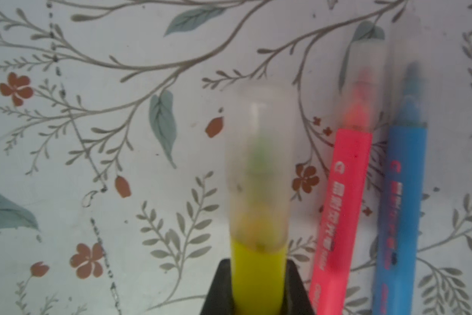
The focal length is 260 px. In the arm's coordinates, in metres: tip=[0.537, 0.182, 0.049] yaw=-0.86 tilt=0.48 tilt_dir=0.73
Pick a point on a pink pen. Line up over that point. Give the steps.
Pink pen: at (353, 143)
Where the gripper would land: (255, 274)
Offset right in the picture: about 0.040 m
Offset up in the picture: about 0.045 m
Picture right, in the arm's axes = (cos(yaw), sin(yaw)) = (cos(-0.86), sin(-0.86)) = (0.652, -0.758)
Picture up, in the arm's axes = (-sin(yaw), cos(yaw)) = (0.758, 0.652)
Move = offset right * picture right + offset up * picture up = 0.040 * (0.652, -0.758) + 0.045 * (0.758, 0.652) = (0.060, -0.001) m
Target = tip + move = (0.537, 0.182) + (0.060, -0.001) = (0.597, 0.181) m
Length of the move = sqrt(0.060^2 + (-0.001)^2) = 0.060 m
Already lined up (within 0.02 m)? 0.060 >= 0.02, so no
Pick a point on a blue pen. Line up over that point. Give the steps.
Blue pen: at (398, 219)
Where the gripper would land: (255, 274)
Offset right in the picture: about 0.059 m
Offset up in the picture: about 0.015 m
Picture right, in the arm's axes = (cos(yaw), sin(yaw)) = (cos(-0.86), sin(-0.86)) = (0.652, -0.758)
Picture up, in the arm's axes = (-sin(yaw), cos(yaw)) = (0.758, 0.652)
Move = offset right * picture right + offset up * picture up = 0.059 * (0.652, -0.758) + 0.015 * (0.758, 0.652) = (0.050, -0.035) m
Target = tip + move = (0.537, 0.182) + (0.050, -0.035) = (0.587, 0.147) m
Length of the move = sqrt(0.050^2 + (-0.035)^2) = 0.061 m
Already lined up (within 0.02 m)? 0.061 >= 0.02, so no
